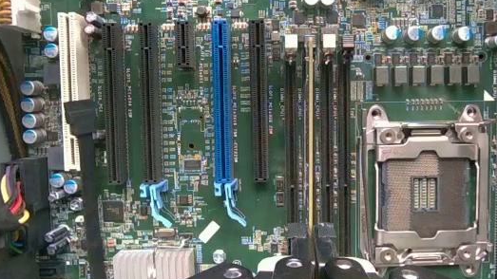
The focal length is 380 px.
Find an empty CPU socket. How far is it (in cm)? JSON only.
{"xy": [422, 184], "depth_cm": 21.7}
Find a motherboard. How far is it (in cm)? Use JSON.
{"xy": [185, 112], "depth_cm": 21.6}
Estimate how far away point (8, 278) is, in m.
0.17
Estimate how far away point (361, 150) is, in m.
0.21
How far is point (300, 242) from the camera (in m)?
0.14
